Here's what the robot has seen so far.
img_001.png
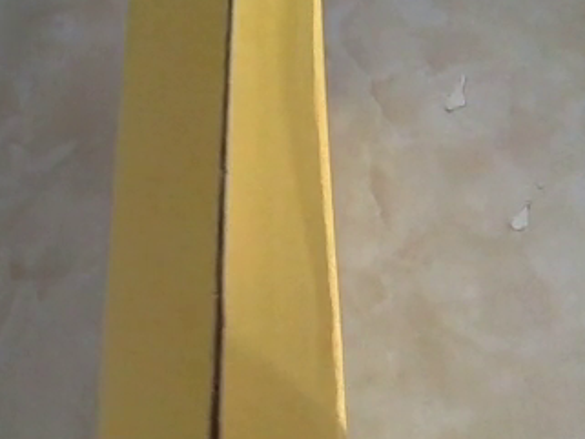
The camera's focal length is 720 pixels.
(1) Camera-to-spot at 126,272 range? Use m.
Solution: 0.092
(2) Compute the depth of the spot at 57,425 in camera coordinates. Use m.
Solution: 0.216
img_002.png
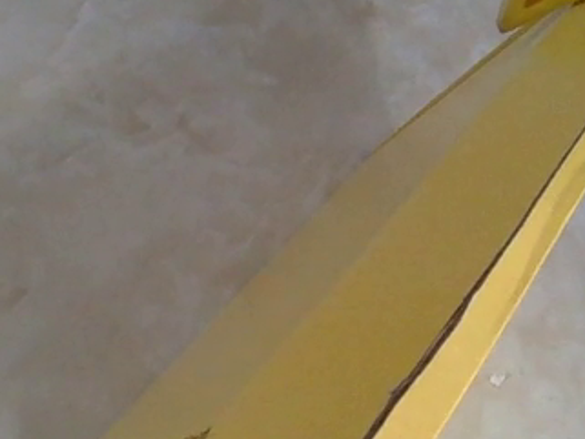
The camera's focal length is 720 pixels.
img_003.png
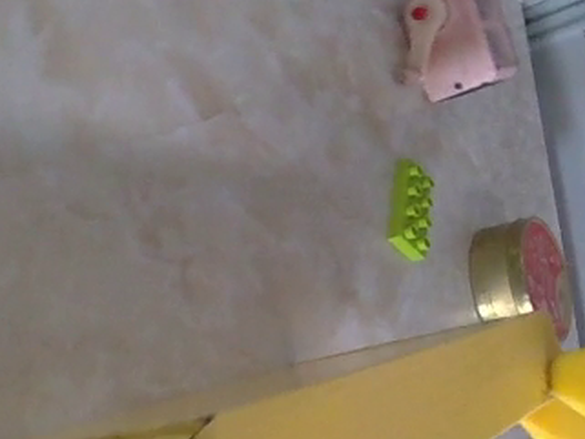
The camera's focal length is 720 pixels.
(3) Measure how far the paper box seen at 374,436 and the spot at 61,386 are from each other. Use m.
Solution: 0.135
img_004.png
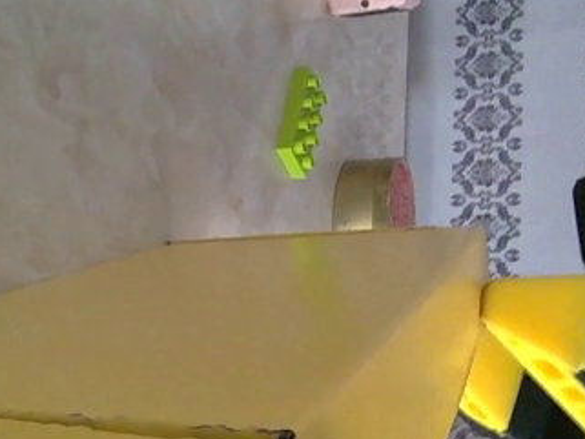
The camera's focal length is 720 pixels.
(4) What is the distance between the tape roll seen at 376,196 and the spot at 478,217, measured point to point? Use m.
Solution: 0.300
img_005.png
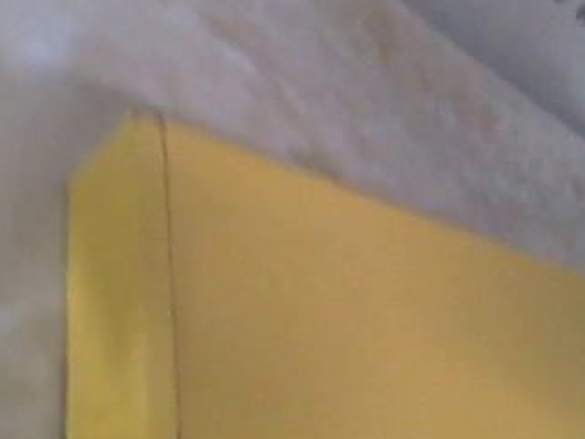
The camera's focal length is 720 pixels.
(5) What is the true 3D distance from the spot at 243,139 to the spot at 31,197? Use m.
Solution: 0.075
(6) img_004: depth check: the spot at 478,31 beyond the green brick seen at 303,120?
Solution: yes
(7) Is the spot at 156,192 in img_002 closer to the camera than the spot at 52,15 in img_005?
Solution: no
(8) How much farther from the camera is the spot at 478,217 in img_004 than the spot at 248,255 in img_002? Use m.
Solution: 0.505
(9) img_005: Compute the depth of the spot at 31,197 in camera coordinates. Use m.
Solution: 0.151
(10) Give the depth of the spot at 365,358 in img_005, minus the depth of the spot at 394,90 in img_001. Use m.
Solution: -0.114
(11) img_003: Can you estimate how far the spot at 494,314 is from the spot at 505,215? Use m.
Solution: 0.122
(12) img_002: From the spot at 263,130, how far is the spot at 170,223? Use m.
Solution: 0.066
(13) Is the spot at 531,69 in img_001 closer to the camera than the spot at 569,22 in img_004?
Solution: yes
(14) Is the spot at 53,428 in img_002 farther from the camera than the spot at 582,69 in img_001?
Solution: no
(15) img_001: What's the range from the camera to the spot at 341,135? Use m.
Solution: 0.264
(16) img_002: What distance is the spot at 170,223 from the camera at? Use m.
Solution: 0.276
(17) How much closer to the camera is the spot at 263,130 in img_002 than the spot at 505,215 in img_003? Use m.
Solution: 0.325
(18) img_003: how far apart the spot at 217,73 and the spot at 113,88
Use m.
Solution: 0.073
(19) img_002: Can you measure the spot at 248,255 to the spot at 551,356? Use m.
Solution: 0.148
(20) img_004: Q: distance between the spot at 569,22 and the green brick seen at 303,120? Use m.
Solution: 0.477
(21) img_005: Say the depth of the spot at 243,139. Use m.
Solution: 0.211
